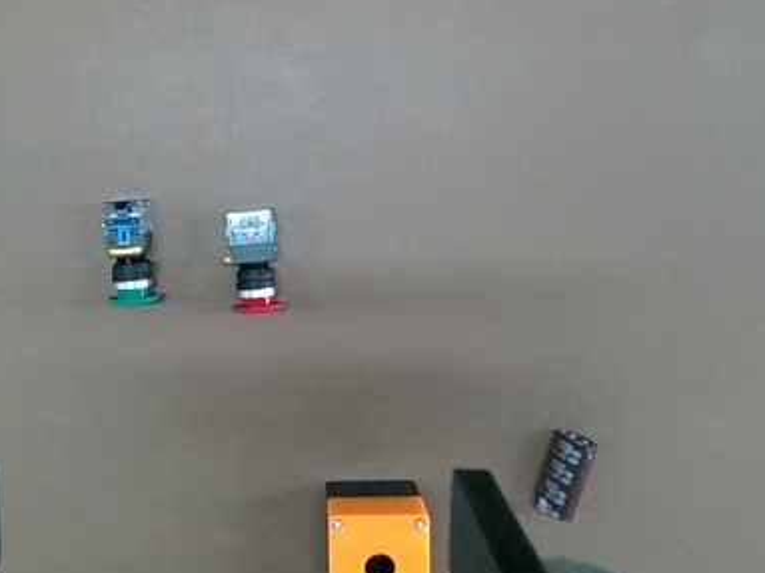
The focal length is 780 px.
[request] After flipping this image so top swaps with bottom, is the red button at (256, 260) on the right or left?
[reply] left
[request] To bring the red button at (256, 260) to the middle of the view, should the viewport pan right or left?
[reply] left
